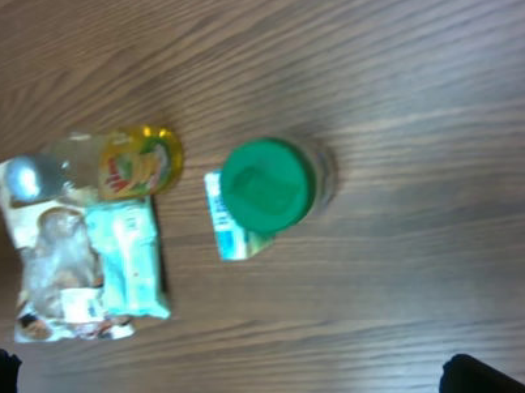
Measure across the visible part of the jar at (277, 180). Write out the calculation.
Physical size ≈ 6.1 cm
Endpoints: (257, 140), (298, 222)
Size in the image = √((298 - 257)² + (222 - 140)²) = 92 px
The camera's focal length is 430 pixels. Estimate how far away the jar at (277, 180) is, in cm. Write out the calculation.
Depth = focal length × physical size / size in the image = 430 × 6.1 / 92 = 28.5 cm
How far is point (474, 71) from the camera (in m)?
0.29
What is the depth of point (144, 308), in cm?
43.6
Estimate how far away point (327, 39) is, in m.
0.33
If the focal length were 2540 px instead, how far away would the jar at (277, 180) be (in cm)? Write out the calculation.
Depth = focal length × physical size / size in the image = 2540 × 6.1 / 92 = 168.4 cm
